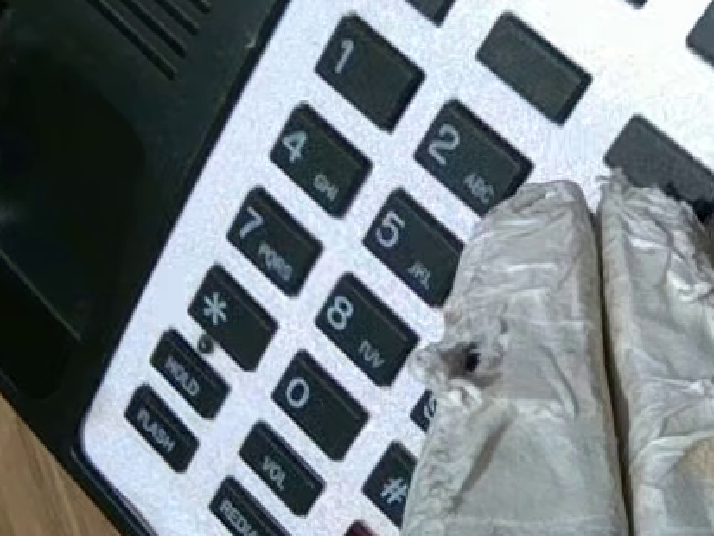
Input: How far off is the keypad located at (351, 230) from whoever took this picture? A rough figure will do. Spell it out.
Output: sixteen centimetres
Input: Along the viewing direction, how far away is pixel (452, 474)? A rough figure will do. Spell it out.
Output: nine centimetres
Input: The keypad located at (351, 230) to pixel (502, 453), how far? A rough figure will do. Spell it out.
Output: eight centimetres
